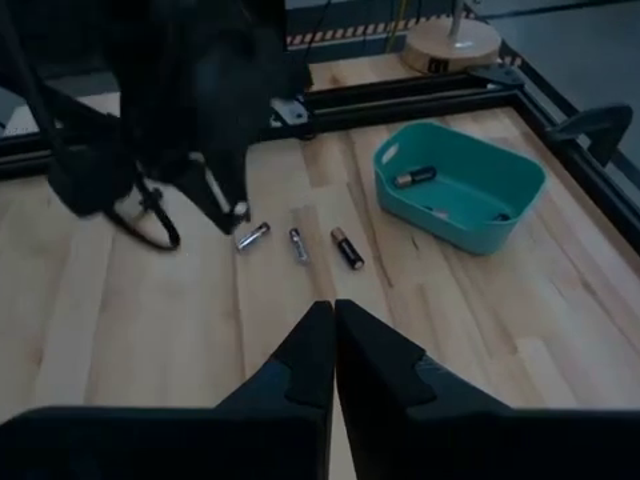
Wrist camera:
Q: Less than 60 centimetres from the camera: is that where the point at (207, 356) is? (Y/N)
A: Y
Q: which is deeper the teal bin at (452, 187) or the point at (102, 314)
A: The teal bin at (452, 187) is further away.
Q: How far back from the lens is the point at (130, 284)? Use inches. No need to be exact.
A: Somewhere near 17 inches.
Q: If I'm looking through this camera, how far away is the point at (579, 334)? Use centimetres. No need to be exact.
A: The depth is 39 centimetres.
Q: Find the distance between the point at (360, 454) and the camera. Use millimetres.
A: Looks like 80 millimetres.
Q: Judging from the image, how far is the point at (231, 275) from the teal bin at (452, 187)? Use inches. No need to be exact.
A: Somewhere around 10 inches.
